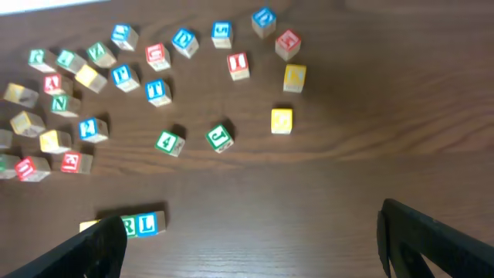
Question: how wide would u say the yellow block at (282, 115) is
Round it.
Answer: 3 centimeters

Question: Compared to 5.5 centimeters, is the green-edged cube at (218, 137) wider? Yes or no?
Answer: no

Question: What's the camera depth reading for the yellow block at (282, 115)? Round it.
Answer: 37 centimeters

